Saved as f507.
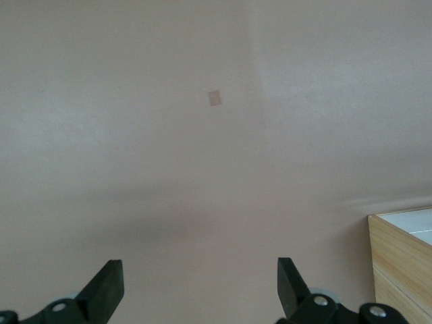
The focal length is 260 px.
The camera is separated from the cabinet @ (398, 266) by 0.471 metres.
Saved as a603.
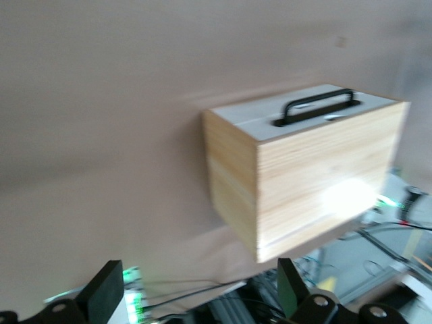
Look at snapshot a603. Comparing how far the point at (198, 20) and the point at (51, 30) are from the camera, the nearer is the point at (51, 30).
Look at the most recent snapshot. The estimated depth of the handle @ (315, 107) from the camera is 0.491 metres.
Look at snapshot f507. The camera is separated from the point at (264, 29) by 0.527 metres.
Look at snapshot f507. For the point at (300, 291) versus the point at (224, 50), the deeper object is the point at (224, 50).
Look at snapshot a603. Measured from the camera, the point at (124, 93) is 0.460 metres away.
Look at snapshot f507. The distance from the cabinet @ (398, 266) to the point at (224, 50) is 0.529 metres.
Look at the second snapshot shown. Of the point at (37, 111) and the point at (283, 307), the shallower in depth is the point at (283, 307).
